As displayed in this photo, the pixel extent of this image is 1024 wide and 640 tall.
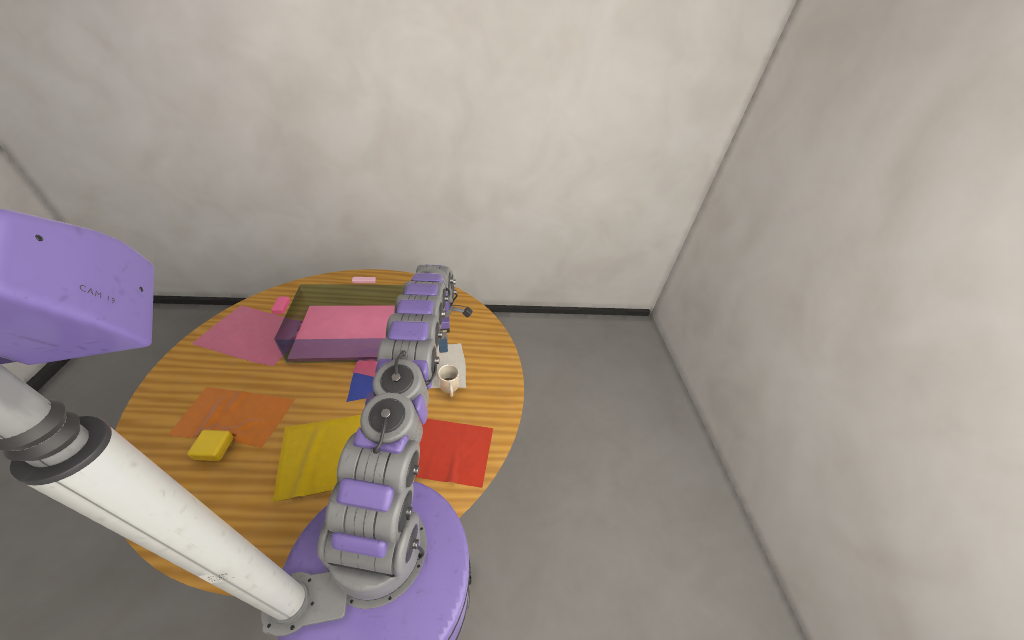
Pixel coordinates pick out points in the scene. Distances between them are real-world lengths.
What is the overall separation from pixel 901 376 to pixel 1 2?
12.438 feet

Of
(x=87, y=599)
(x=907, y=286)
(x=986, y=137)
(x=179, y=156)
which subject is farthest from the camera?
(x=179, y=156)

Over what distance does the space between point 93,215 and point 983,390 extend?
4078mm

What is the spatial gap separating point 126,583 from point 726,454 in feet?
9.41

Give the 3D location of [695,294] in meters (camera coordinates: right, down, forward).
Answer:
(1.202, -0.167, 2.468)

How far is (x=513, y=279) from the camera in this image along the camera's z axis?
108.33 inches

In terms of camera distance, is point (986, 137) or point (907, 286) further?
point (907, 286)

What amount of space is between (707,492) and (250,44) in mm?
3158

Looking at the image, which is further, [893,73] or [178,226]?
[178,226]

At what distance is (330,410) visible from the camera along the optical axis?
138.4 cm

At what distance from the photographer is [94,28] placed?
1.66 meters

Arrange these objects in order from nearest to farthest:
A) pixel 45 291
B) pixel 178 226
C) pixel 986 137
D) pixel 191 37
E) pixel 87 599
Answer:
1. pixel 45 291
2. pixel 986 137
3. pixel 87 599
4. pixel 191 37
5. pixel 178 226

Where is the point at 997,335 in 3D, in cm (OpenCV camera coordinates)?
(134.6, 4.3, 104.5)

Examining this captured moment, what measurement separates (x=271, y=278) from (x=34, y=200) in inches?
46.67

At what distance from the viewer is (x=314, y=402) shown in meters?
1.40

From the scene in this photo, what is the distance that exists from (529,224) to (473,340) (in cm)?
107.2

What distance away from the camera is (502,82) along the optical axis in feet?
6.20

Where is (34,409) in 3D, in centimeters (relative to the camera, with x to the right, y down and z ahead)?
(-31.5, 5.9, 24.8)

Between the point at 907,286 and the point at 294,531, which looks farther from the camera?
the point at 907,286

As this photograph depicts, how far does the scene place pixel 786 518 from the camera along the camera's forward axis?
1.72 meters

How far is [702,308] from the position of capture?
7.840ft

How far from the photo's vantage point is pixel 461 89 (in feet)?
6.23

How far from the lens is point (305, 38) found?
1722 millimetres
